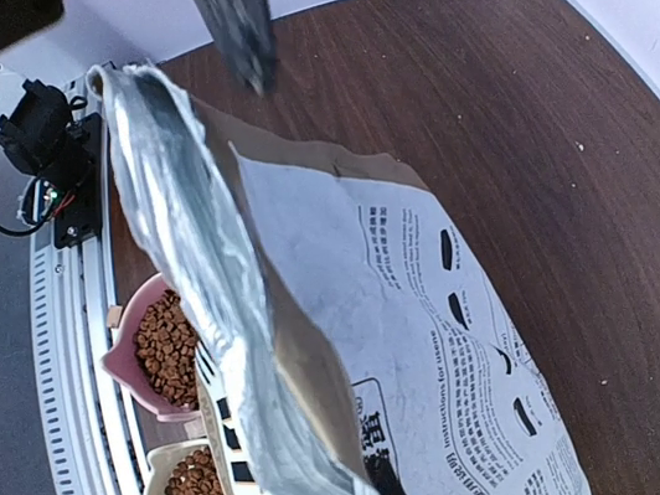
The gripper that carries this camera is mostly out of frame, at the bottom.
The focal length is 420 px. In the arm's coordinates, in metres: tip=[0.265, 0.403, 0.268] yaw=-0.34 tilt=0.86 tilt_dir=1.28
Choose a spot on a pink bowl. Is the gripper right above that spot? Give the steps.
Pink bowl: pixel (119, 362)
Spot straight below the gripper: (381, 447)
Offset right in the picture ≈ -0.210 m
Offset up in the picture ≈ 0.057 m
Picture right, in the arm's axes = (cos(yaw), sin(yaw)) = (cos(-0.34), sin(-0.34)) = (0.943, -0.333)
Picture up, in the arm's axes = (-sin(yaw), cos(yaw)) = (0.333, 0.943)
Move = offset right × picture right + offset up × picture up = -0.210 × (0.943, -0.333) + 0.057 × (0.333, 0.943) = (-0.179, 0.124) m
Goal = tip + move = (0.265, 0.403) + (-0.179, 0.124) = (0.086, 0.527) m
Length of the move = √((-0.179)² + 0.124²) = 0.218 m
Lined up (within 0.02 m)? 0.218 ≥ 0.02, so no
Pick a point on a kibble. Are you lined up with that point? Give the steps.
Kibble: pixel (166, 339)
Spot straight below the gripper: (381, 447)
Offset right in the picture ≈ -0.170 m
Offset up in the picture ≈ 0.081 m
Picture right, in the arm's axes = (cos(yaw), sin(yaw)) = (cos(-0.34), sin(-0.34)) = (0.943, -0.333)
Picture up, in the arm's axes = (-sin(yaw), cos(yaw)) = (0.333, 0.943)
Move = offset right × picture right + offset up × picture up = -0.170 × (0.943, -0.333) + 0.081 × (0.333, 0.943) = (-0.133, 0.133) m
Goal = tip + move = (0.265, 0.403) + (-0.133, 0.133) = (0.132, 0.536) m
Length of the move = √((-0.133)² + 0.133²) = 0.188 m
Lined up (within 0.02 m)? 0.188 ≥ 0.02, so no
